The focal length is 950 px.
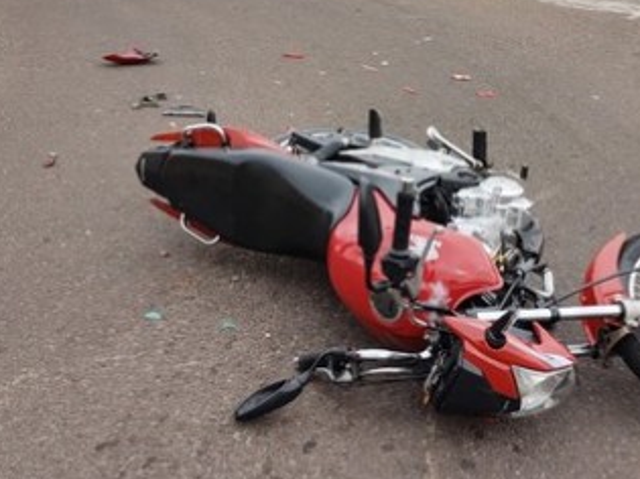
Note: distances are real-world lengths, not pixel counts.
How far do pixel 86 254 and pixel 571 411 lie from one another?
1957 mm

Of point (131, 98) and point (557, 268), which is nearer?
point (557, 268)

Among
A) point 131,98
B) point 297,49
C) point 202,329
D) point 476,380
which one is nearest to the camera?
point 476,380

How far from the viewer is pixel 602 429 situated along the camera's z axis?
2689 mm

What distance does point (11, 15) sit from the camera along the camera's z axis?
8569mm

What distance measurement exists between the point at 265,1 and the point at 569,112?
4682 millimetres

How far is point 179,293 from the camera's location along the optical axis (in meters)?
3.43

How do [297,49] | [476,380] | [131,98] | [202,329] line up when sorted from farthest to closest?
[297,49] > [131,98] > [202,329] > [476,380]

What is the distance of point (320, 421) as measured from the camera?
107 inches

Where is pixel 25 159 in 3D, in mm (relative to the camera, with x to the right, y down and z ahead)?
(-1462, -402, 4788)

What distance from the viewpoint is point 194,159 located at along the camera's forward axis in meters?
3.46

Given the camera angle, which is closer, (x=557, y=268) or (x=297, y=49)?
(x=557, y=268)

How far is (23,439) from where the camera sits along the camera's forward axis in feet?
8.62

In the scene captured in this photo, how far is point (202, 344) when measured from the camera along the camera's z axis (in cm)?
310

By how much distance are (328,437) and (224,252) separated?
1.28 meters

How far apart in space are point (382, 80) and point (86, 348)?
3892 mm

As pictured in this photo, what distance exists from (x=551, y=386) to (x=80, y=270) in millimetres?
1882

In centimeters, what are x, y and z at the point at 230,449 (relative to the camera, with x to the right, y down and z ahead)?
(-24, 56, 259)

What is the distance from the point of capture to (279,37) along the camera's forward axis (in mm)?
7772

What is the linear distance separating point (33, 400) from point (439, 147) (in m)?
1.74

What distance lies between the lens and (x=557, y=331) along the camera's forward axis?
309cm

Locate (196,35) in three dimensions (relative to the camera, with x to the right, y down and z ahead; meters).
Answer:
(-1.01, -1.67, 7.74)
